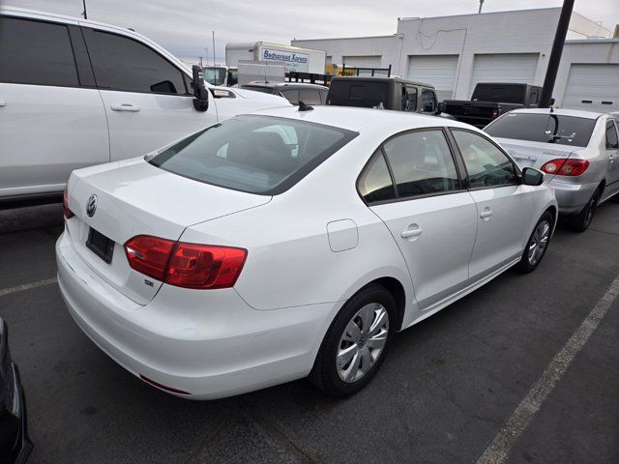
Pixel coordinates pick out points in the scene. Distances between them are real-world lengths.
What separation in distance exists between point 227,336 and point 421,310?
152 cm

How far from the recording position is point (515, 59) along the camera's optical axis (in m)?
23.7

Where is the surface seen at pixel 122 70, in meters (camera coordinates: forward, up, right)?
(4.57, 1.66, -1.92)

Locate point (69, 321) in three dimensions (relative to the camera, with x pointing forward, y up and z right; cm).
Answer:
(310, -62, -167)

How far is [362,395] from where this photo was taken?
2.59m

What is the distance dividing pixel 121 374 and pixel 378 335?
59.8 inches

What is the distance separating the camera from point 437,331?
3.37m

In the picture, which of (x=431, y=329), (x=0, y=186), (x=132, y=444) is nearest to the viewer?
(x=132, y=444)

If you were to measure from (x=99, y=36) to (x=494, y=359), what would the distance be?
4594mm

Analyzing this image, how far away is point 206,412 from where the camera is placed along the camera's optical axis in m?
2.38

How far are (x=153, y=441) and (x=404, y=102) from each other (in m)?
8.17

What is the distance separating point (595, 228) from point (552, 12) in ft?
66.2

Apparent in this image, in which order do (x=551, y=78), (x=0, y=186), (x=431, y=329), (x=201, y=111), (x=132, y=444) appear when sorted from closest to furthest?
1. (x=132, y=444)
2. (x=431, y=329)
3. (x=0, y=186)
4. (x=201, y=111)
5. (x=551, y=78)

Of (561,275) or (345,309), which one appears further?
(561,275)

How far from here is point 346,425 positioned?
2.35m

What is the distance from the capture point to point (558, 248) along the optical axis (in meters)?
5.44

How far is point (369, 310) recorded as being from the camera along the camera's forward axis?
245cm

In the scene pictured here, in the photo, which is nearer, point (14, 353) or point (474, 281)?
point (14, 353)

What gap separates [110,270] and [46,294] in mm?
1743

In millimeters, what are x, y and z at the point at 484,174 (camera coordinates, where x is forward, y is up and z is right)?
(3441, 445, 1350)

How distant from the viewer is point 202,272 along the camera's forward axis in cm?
179

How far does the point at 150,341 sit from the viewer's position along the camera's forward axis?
1.85 meters

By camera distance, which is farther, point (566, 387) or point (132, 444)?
point (566, 387)
